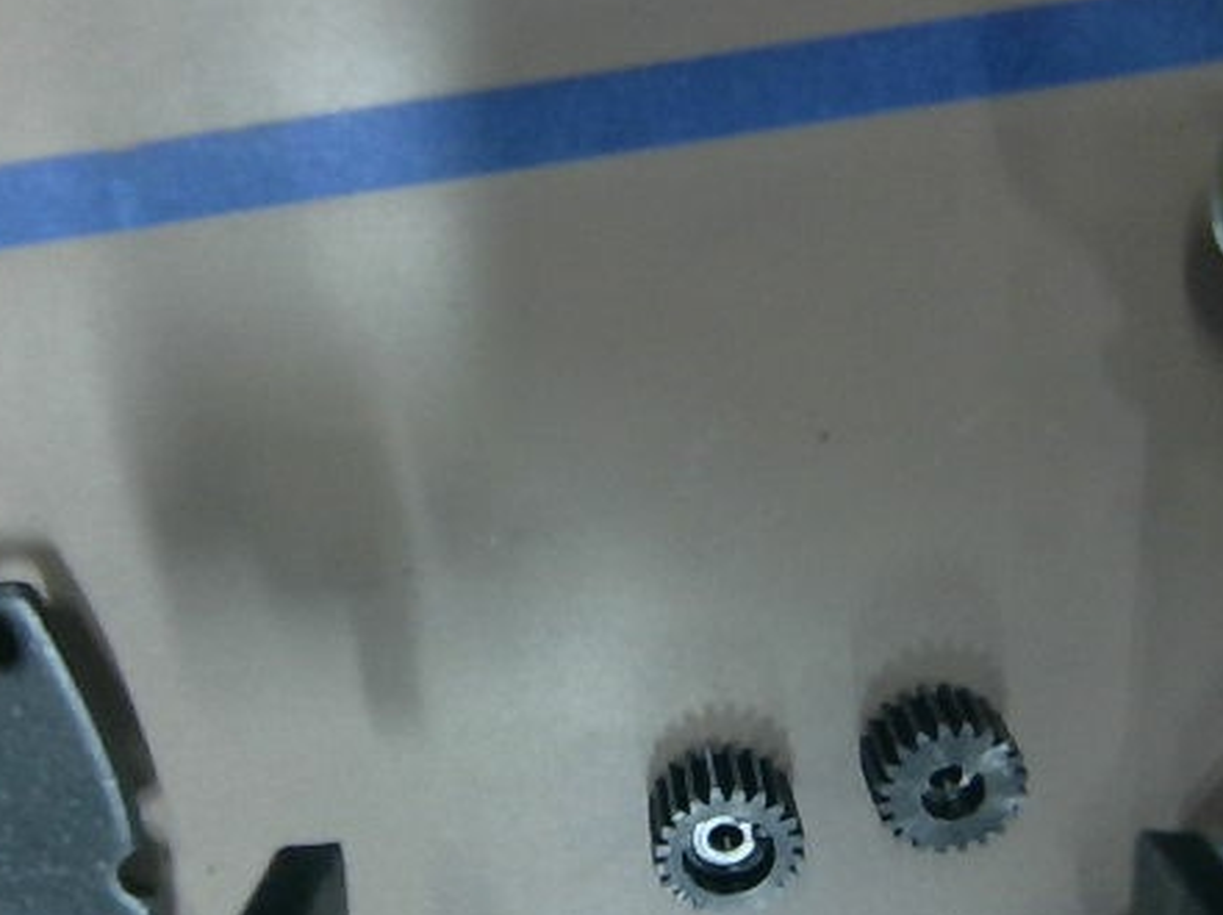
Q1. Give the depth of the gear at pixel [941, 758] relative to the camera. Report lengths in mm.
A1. Roughly 178mm.

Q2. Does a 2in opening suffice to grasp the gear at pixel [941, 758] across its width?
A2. Yes.

